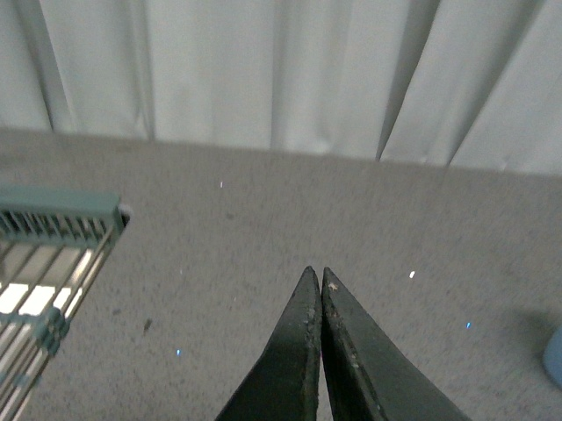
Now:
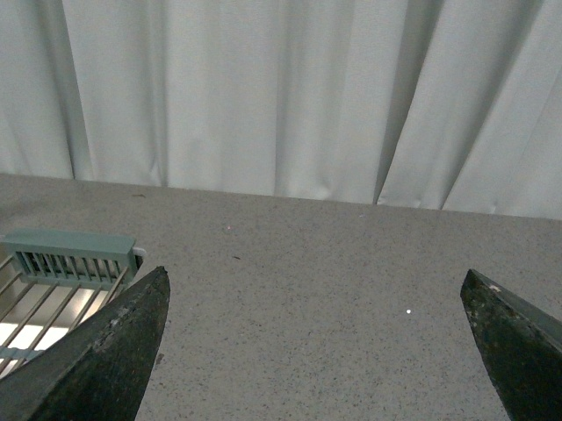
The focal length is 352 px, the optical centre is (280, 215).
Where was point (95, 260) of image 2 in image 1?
[78, 219]
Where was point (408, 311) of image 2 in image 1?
[412, 274]
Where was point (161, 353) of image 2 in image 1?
[149, 318]
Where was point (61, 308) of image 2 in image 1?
[46, 267]
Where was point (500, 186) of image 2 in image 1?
[513, 141]
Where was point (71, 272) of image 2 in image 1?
[54, 231]
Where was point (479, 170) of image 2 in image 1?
[492, 123]
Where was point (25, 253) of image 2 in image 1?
[3, 213]
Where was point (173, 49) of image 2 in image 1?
out of view
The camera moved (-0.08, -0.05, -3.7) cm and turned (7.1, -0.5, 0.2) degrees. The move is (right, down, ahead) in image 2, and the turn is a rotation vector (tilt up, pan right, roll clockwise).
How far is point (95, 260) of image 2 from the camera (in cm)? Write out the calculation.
Same point in image 1: (78, 219)
Lens distortion: small
Corrected for the turn = (78, 219) rotated by (-7.1, 0.5, -0.2) degrees = (80, 263)
Parallax in x = 80 − 95 = -15 px
Pixels from centre = 80 − 280 = -200 px
Depth = (focal length × move right − pixels from centre × move ahead) / parallax = (352 × (-0.08) − (-200) × (-3.7)) / (-15) = (-28.16 − 740) / (-15) = -768.16 / (-15) = 51.2 cm
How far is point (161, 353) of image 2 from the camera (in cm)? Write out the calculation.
Same point in image 1: (149, 318)
Lens distortion: small
Corrected for the turn = (149, 318) rotated by (-7.1, 0.5, -0.2) degrees = (147, 367)
Parallax in x = 147 − 161 = -14 px
Pixels from centre = 147 − 280 = -133 px
Depth = (focal length × move right − pixels from centre × move ahead) / parallax = (352 × (-0.08) − (-133) × (-3.7)) / (-14) = (-28.16 − 492.1) / (-14) = -520.26 / (-14) = 37.2 cm
